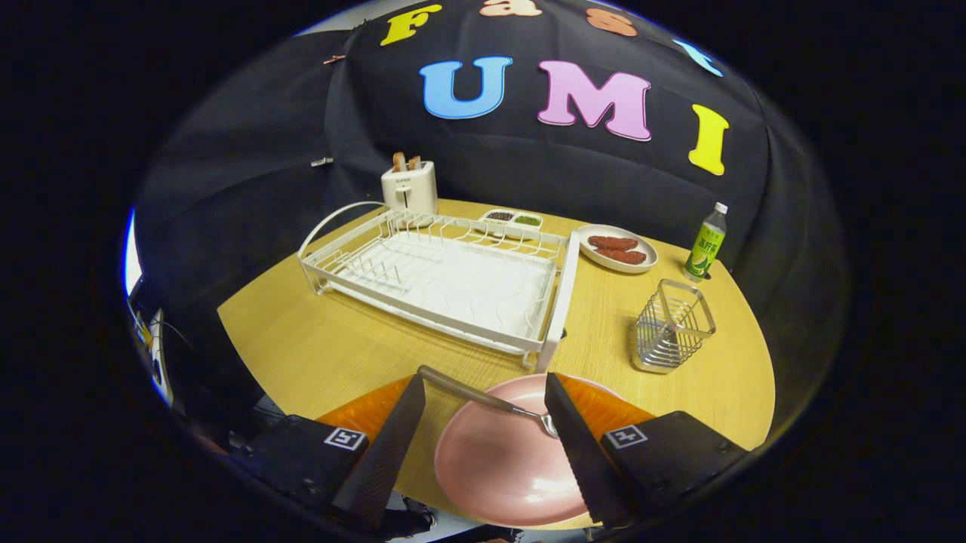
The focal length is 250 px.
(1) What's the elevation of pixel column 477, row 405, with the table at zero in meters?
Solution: Relative to the table, the height of pixel column 477, row 405 is 0.019 meters.
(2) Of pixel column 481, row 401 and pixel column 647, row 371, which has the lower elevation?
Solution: The one that's lower is pixel column 647, row 371.
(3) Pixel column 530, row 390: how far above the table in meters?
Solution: Pixel column 530, row 390 is 0.015 meters above the table.
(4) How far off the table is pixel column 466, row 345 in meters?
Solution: Relative to the table, the height of pixel column 466, row 345 is 0.000 meters.
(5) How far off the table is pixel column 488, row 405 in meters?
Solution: Relative to the table, the height of pixel column 488, row 405 is 0.025 meters.
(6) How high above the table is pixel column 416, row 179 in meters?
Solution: Relative to the table, the height of pixel column 416, row 179 is 0.149 meters.
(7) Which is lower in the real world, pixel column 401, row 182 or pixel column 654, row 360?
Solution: Of pixel column 401, row 182 and pixel column 654, row 360, pixel column 654, row 360 is lower.
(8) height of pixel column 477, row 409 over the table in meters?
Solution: Relative to the table, the height of pixel column 477, row 409 is 0.018 meters.
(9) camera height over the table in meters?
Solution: The camera is 0.257 meters above the table.
